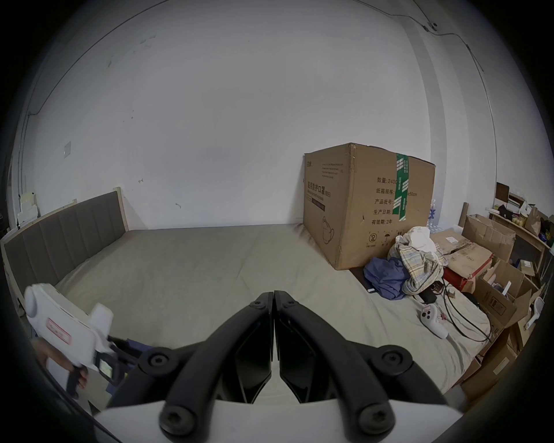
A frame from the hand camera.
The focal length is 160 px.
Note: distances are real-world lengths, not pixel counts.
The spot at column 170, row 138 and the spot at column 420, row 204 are 1.568 m apart.
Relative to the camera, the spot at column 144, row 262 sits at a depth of 0.635 m.
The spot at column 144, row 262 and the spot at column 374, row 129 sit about 1.771 m from each other.
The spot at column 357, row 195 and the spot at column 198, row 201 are 1.017 m apart.
